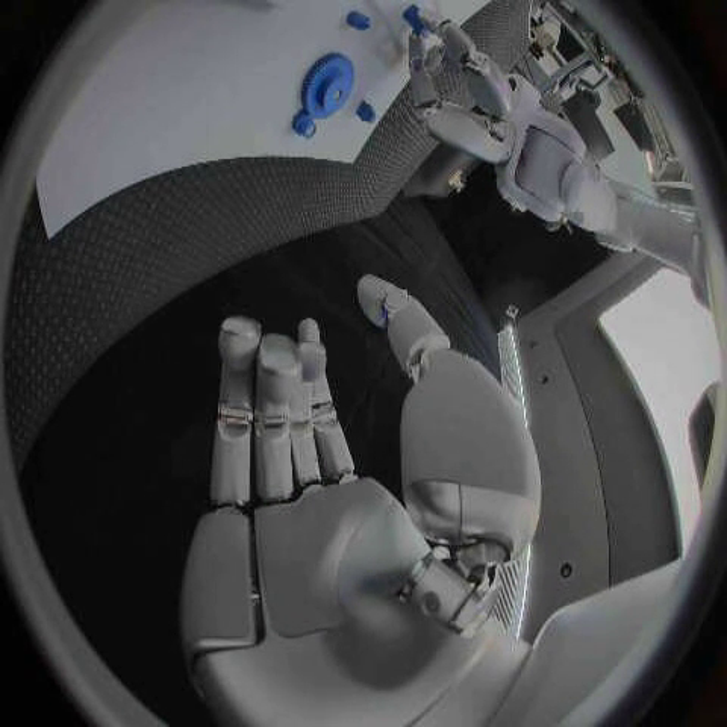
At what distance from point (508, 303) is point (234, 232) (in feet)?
10.276

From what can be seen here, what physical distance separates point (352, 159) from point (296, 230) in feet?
0.477

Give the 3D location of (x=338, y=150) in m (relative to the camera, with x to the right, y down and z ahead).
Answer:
(-0.027, -0.248, 0.239)

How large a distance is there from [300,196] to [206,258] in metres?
0.160

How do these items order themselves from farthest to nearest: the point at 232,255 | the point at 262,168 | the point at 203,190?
the point at 232,255 > the point at 262,168 > the point at 203,190

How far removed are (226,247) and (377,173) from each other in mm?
359

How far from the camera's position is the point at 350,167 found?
30.3 centimetres

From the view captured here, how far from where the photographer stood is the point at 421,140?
14.88 inches

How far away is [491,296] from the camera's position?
2.417 metres

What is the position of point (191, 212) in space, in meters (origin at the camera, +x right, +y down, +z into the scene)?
(-0.161, -0.117, 0.140)

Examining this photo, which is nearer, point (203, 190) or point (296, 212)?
point (203, 190)

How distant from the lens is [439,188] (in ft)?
3.916

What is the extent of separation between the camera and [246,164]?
0.501 feet

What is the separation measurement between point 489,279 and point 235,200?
294.7 centimetres

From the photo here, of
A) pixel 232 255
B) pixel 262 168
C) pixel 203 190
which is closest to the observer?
pixel 203 190

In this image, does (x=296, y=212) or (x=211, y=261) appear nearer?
(x=211, y=261)

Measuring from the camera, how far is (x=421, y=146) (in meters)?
0.408

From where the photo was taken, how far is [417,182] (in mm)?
1130

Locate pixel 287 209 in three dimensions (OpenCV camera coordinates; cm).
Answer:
(-10.9, -18.9, 27.3)

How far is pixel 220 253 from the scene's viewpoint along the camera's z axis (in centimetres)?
22.1

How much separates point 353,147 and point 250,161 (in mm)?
179

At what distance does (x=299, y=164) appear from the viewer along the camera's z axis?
0.694 feet
